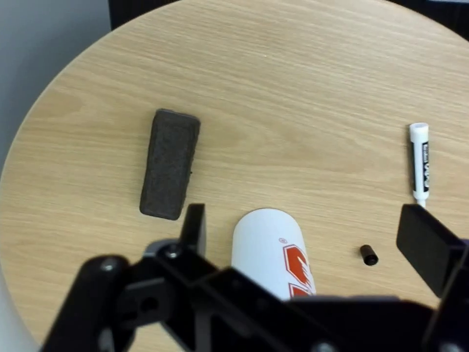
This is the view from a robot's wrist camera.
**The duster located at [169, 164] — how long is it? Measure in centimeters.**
Approximately 12.9 centimeters.

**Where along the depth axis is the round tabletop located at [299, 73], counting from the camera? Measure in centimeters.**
38.7 centimeters, roughly.

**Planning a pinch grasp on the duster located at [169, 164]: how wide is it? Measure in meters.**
Just about 0.051 meters.

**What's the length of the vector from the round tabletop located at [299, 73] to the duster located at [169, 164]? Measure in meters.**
0.174 meters or so.

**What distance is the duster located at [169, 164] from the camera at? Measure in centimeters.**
Its depth is about 40.5 centimeters.

